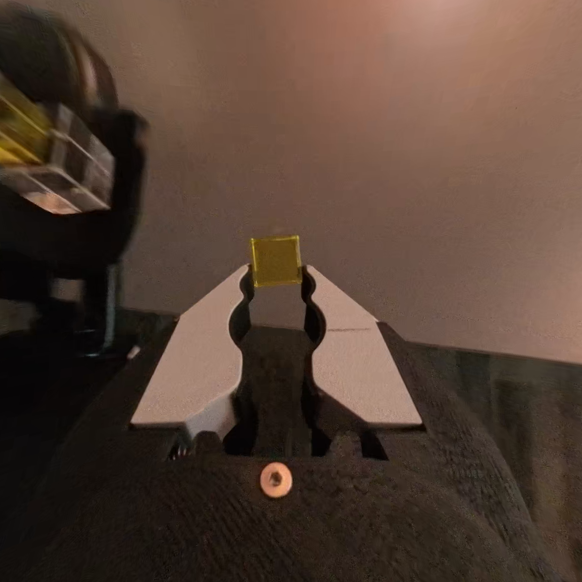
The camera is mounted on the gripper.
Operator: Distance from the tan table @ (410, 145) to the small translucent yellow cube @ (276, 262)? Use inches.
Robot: 9.1 inches
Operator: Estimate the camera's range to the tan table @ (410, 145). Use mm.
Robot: 278 millimetres
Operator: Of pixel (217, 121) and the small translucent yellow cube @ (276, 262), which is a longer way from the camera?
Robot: pixel (217, 121)
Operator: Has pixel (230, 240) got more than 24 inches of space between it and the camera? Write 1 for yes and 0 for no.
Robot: 0
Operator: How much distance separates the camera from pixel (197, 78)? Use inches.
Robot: 11.2 inches
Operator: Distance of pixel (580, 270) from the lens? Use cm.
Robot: 25.7 centimetres
